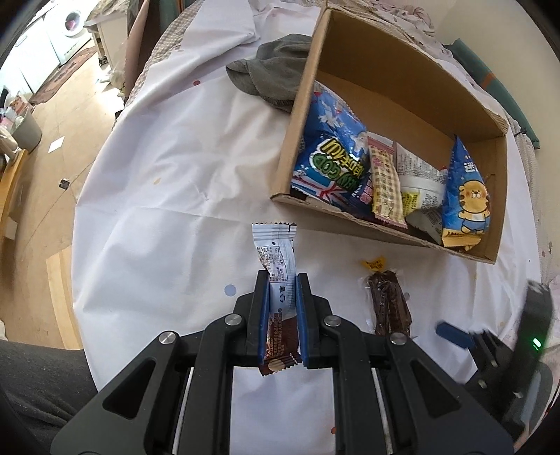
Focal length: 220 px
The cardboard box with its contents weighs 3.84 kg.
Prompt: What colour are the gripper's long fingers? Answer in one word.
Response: Black

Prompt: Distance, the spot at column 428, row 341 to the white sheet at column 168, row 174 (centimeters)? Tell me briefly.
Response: Close to 36.5 cm.

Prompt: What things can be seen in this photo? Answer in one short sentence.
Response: A cardboard box of snack packages, a few wrappers, a white sheet, some grey cloth and a black gripper are in view.

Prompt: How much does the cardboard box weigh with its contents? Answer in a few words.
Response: 3.84 kg

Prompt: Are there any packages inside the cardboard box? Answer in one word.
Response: Yes

